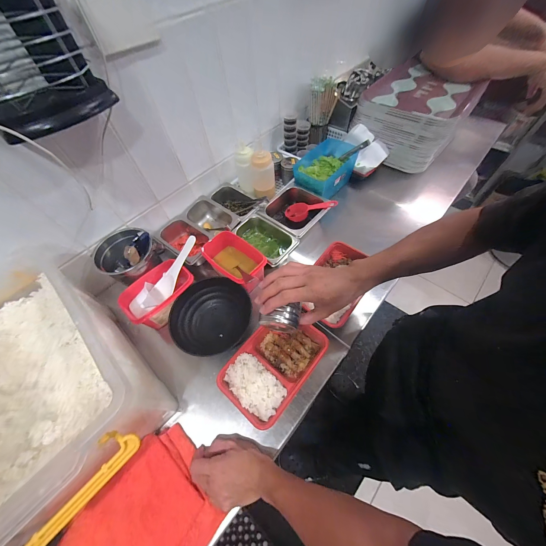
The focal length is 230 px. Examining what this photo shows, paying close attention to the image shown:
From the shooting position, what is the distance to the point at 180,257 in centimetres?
56.1

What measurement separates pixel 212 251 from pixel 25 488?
47.9 cm

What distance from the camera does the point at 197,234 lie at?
702 mm

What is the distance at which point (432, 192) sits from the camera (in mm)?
885

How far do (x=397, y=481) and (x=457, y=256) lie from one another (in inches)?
18.86

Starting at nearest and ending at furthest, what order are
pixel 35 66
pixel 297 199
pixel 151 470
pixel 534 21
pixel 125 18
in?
pixel 35 66 → pixel 151 470 → pixel 125 18 → pixel 297 199 → pixel 534 21

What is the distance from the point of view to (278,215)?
750mm

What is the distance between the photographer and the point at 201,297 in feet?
1.837

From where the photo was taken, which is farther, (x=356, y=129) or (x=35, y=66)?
(x=356, y=129)

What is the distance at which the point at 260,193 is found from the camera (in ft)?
2.435

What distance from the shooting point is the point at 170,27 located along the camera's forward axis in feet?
1.521

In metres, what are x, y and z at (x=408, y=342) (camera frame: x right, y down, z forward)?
(0.254, 0.130, 0.433)

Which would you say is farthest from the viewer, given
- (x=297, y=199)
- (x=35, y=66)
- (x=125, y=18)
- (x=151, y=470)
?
(x=297, y=199)

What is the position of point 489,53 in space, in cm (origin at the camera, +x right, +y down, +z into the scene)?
(75.8, -77.0, 80.9)

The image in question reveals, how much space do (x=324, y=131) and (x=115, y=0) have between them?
0.684m

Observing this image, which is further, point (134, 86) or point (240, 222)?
point (240, 222)

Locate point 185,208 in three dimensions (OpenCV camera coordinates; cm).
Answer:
(-26.5, -19.6, 70.1)

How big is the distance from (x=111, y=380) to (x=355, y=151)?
2.703 feet

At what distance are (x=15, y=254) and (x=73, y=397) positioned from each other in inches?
11.83

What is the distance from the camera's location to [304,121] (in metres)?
0.845

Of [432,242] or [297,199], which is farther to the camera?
[297,199]

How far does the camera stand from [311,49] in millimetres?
962

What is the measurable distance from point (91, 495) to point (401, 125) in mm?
1076
